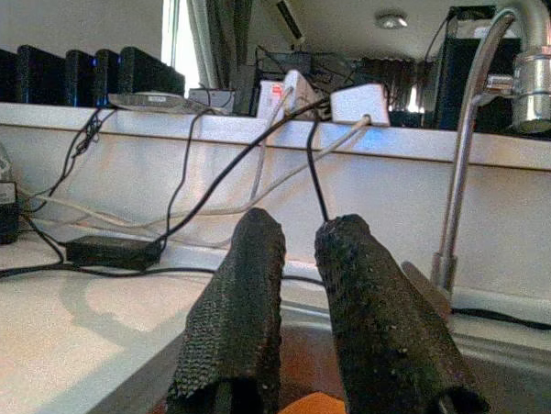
Operator: I'd like to know the distance between point (16, 312) and point (359, 119). Use mm.
Robot: Best guess: 443mm.
Operator: I'd like to know the distance between point (81, 253) and point (66, 151). Use mm.
Robot: Best guess: 192mm.
Operator: I'd like to know the distance between point (522, 221) and point (110, 262). Use mm.
Robot: Best guess: 558mm.
Operator: Give me the range from the camera to point (66, 151). Use mm.
Robot: 620mm, roughly.
Operator: What's the distance to point (522, 221) from the camera position? Use mm.
Robot: It's 449mm away.
Operator: Distance of point (473, 327) from camera < 200mm? (yes/no)
Robot: No.
Operator: Say the depth of point (81, 253). Use mm.
Robot: Approximately 545mm.
Operator: Point (110, 262) vs point (359, 119): how much deeper into the scene is the first? Use mm.
Robot: 87mm, approximately.
